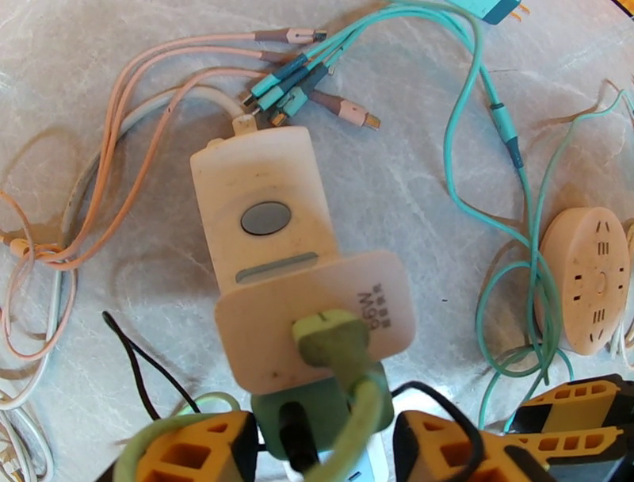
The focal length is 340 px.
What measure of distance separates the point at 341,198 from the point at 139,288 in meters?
0.111

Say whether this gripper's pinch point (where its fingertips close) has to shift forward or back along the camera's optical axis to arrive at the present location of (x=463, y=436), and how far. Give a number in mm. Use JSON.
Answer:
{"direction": "back", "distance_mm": 22}

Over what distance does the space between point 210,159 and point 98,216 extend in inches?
3.02

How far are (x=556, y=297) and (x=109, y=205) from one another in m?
0.244

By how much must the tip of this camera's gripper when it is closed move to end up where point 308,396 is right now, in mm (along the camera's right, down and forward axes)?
(-6, -5, 5)

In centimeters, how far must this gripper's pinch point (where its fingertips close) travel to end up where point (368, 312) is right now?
3.4

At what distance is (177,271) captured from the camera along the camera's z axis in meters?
0.152

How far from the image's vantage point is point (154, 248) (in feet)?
0.490

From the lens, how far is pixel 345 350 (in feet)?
0.268

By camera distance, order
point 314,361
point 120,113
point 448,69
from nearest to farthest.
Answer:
point 314,361 → point 120,113 → point 448,69

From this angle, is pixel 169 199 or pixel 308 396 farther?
pixel 169 199

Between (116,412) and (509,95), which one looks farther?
(509,95)

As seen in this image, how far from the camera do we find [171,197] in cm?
14.9

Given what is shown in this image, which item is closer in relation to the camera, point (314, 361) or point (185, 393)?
point (314, 361)

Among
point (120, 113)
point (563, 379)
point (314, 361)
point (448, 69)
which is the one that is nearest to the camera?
point (314, 361)

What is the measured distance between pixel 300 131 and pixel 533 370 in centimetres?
17.9

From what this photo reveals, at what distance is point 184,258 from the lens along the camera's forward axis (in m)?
0.152

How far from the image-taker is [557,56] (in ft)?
0.585

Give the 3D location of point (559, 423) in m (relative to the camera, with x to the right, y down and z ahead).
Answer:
(0.128, 0.090, 0.120)

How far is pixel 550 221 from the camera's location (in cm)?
17.9

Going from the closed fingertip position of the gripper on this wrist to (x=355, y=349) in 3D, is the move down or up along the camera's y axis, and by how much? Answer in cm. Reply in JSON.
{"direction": "up", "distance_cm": 2.4}

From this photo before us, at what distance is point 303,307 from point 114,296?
0.117 metres

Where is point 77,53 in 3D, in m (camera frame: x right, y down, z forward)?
(-0.155, -0.128, 0.134)

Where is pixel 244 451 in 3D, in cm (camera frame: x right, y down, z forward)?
(-2.0, 5.3, 7.6)

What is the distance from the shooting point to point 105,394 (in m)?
0.148

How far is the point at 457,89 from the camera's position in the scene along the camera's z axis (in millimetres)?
166
